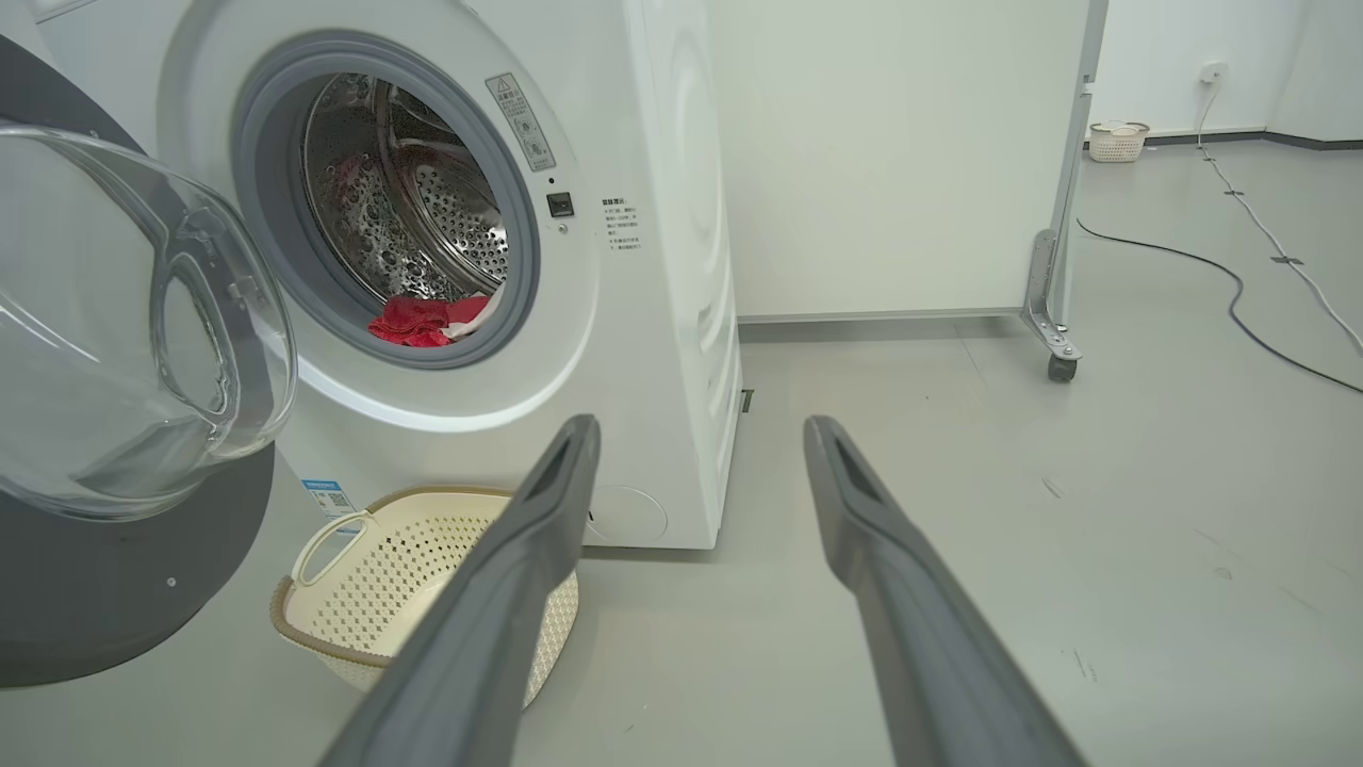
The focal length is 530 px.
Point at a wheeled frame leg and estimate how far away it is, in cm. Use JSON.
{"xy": [1062, 365], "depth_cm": 91.0}
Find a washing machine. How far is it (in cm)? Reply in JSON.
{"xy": [546, 174], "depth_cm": 45.7}
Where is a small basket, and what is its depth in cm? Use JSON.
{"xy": [347, 610], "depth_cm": 58.6}
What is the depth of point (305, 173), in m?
0.56
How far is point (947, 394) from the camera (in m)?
0.94
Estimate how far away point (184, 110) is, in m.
0.48
